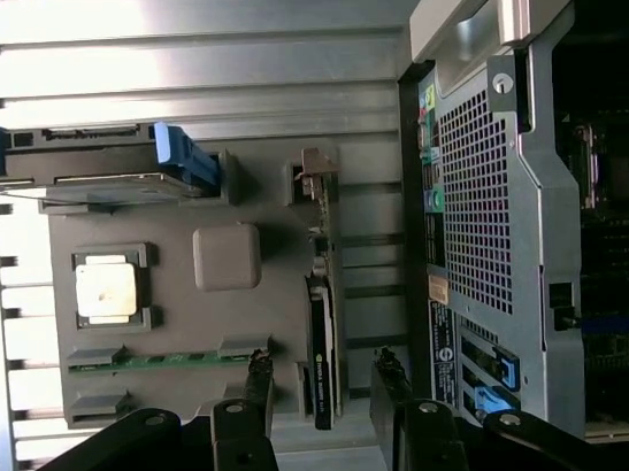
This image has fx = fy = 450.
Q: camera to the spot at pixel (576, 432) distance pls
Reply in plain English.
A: The spot at pixel (576, 432) sits 188 mm from the camera.
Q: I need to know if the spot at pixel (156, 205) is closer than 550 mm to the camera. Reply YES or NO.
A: YES.
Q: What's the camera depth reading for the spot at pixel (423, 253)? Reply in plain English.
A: Seen from the camera, the spot at pixel (423, 253) lies at a depth of 335 mm.
